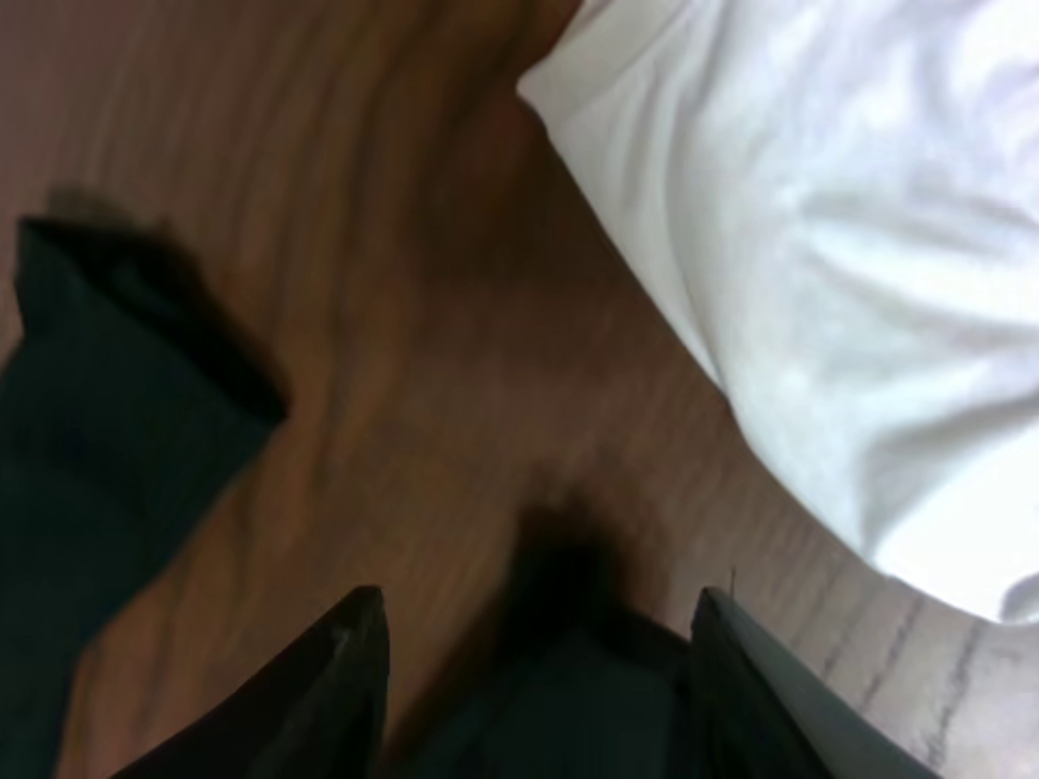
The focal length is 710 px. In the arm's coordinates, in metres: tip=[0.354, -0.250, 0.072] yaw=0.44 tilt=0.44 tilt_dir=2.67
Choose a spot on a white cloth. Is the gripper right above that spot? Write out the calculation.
White cloth: pixel (910, 185)
Where the gripper would land: (634, 501)
Gap right in the picture ≈ 0.057 m
Gap up in the picture ≈ 0.072 m
Picture right, in the arm's axes = (cos(yaw), sin(yaw)) = (cos(0.44), sin(0.44)) = (0.905, 0.426)
Picture up, in the arm's axes = (-sin(yaw), cos(yaw)) = (-0.426, 0.905)
Move = gap right × picture right + gap up × picture up = 0.057 × (0.905, 0.426) + 0.072 × (-0.426, 0.905) = (0.021, 0.089) m
Target = tip + move = (0.354, -0.250) + (0.021, 0.089) = (0.375, -0.161) m
Distance to move = √(0.021² + 0.089²) = 0.091 m
Lined up (within 0.02 m)? 0.091 ≥ 0.02, so no
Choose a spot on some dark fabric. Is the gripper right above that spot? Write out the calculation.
Dark fabric: pixel (130, 412)
Where the gripper would land: (634, 501)
Gap right in the picture ≈ -0.136 m
Gap up in the picture ≈ 0.019 m
Picture right, in the arm's axes = (cos(yaw), sin(yaw)) = (cos(0.44), sin(0.44)) = (0.905, 0.426)
Picture up, in the arm's axes = (-sin(yaw), cos(yaw)) = (-0.426, 0.905)
Move = gap right × picture right + gap up × picture up = -0.136 × (0.905, 0.426) + 0.019 × (-0.426, 0.905) = (-0.131, -0.041) m
Target = tip + move = (0.354, -0.250) + (-0.131, -0.041) = (0.223, -0.291) m
Distance to move = √((-0.131)² + (-0.041)²) = 0.137 m
Lined up (within 0.02 m)? 0.137 ≥ 0.02, so no
